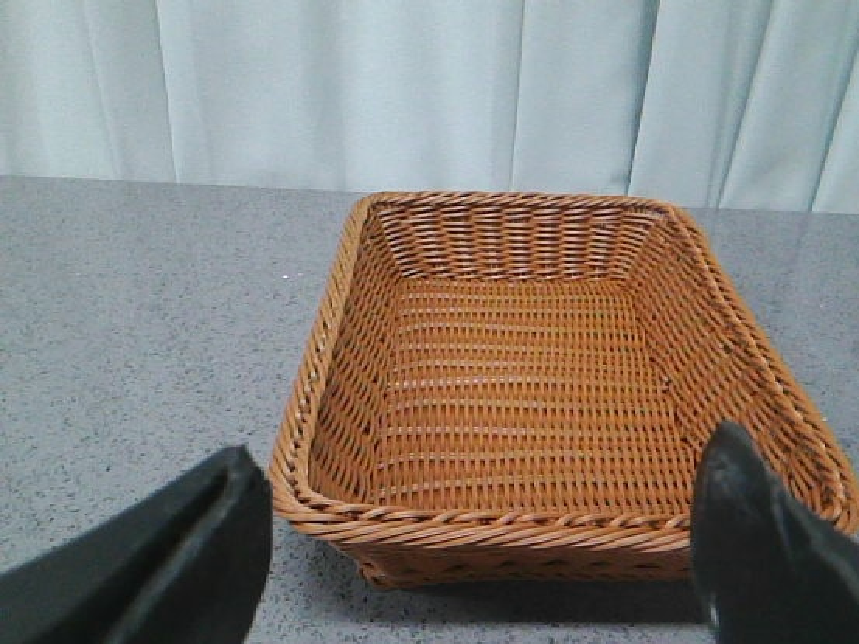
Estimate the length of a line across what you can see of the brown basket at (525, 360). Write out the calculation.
Real size: about 24.2 cm
Edges: (292, 393), (793, 378)
Size in the image = sqrt((793 - 292)^2 + (393 - 378)^2) = 501 px
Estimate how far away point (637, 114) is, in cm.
70.1
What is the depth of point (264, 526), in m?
0.103
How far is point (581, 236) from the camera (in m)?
0.567
